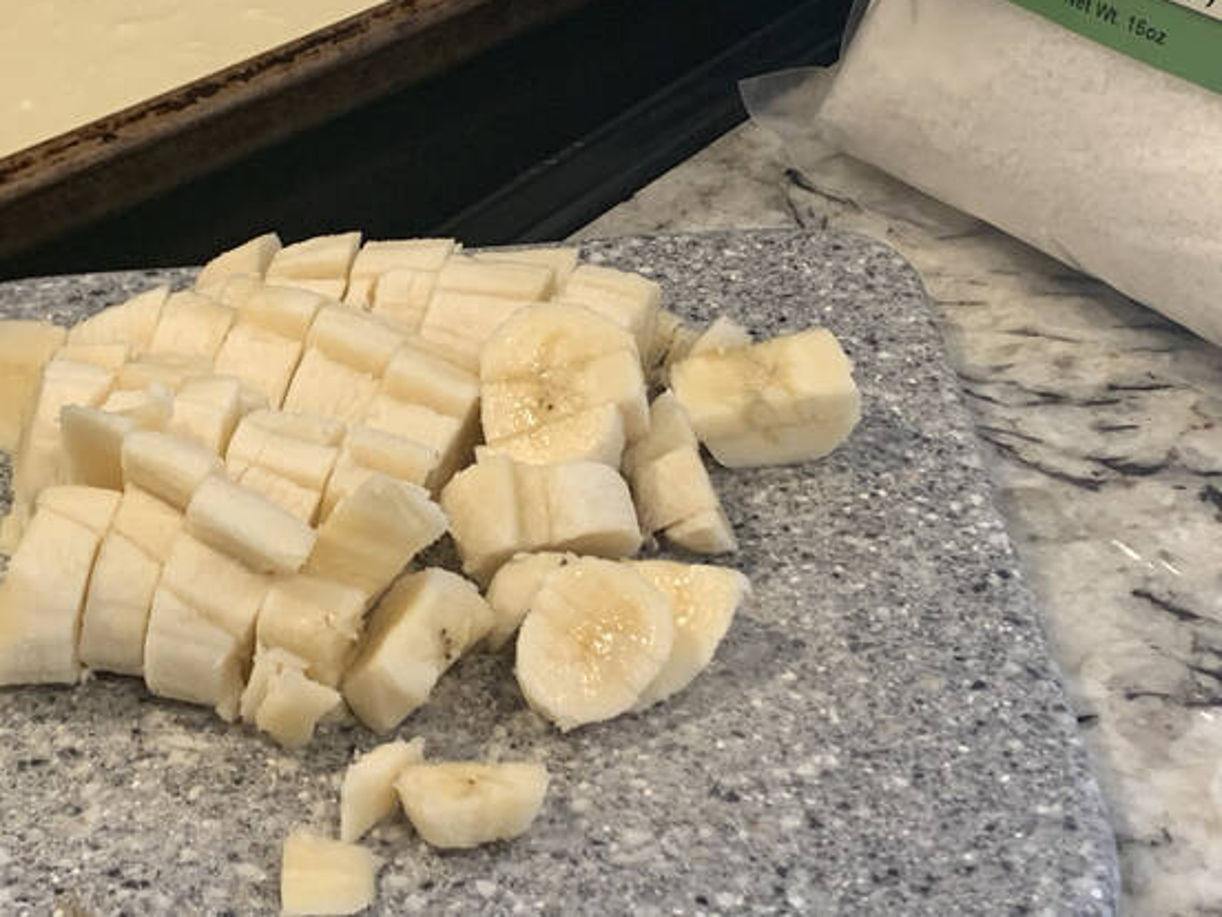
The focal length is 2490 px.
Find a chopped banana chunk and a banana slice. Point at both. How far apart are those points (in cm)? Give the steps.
Chopped banana chunk: pixel (472, 800), depth ~ 35.6 cm
Banana slice: pixel (45, 592), depth ~ 37.9 cm
Offset across the image ~ 7.0 cm
Depth offset = 37.9 - 35.6 = 2.3 cm
Straight-line distance = sqrt(offset across the image**2 + depth offset**2) = sqrt(7.0**2 + 2.3**2) = 7.4 cm
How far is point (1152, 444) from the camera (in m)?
0.469
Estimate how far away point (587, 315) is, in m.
0.410
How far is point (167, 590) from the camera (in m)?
0.374
